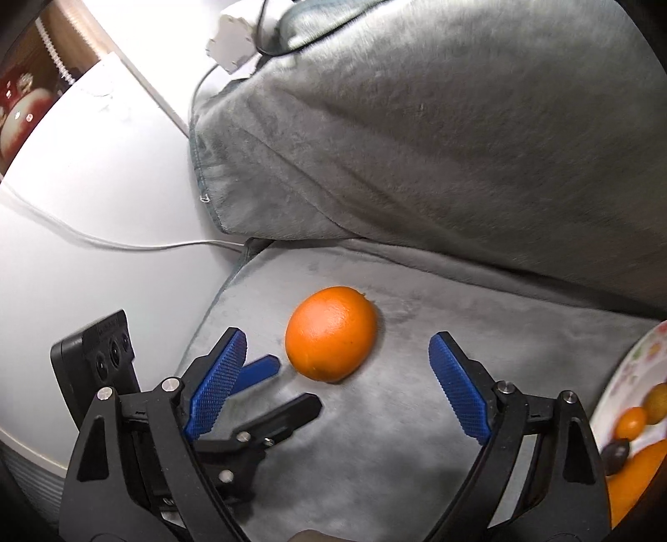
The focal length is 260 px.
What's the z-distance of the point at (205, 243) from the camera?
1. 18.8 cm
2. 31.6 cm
2. 31.6 cm
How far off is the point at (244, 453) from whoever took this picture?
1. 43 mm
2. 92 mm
2. 92 mm
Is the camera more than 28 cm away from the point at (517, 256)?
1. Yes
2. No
2. No
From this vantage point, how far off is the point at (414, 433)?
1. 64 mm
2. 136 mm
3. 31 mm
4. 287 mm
2. 136 mm
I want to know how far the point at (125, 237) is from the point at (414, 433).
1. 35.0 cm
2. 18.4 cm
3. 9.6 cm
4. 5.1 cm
1. 35.0 cm
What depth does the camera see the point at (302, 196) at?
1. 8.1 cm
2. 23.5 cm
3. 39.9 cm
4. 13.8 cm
2. 23.5 cm
